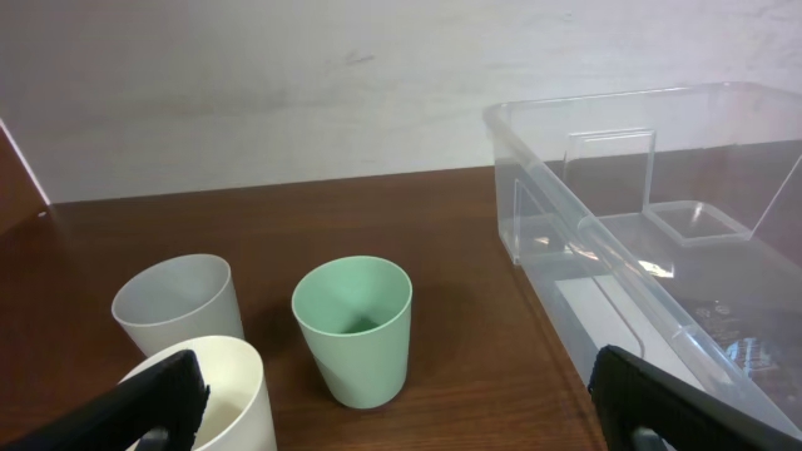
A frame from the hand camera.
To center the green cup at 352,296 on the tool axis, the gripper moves 0.04 m left and 0.11 m down.
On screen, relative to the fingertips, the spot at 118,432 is lower.
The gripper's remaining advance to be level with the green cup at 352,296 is 0.18 m.
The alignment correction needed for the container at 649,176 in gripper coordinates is 0.27 m right and 0.07 m down.
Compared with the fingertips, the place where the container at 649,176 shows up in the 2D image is higher.
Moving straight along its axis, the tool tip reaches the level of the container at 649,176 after 0.35 m.
